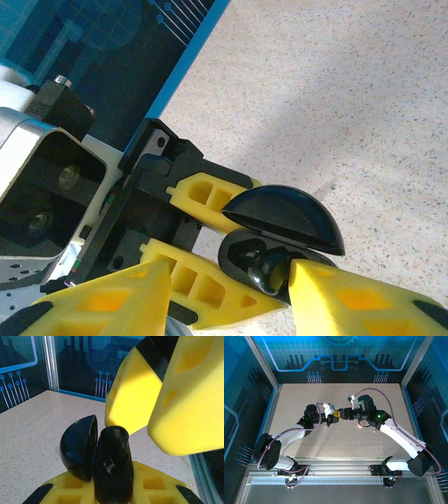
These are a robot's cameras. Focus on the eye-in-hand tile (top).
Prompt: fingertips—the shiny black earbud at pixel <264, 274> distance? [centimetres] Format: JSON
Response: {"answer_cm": 1.2}

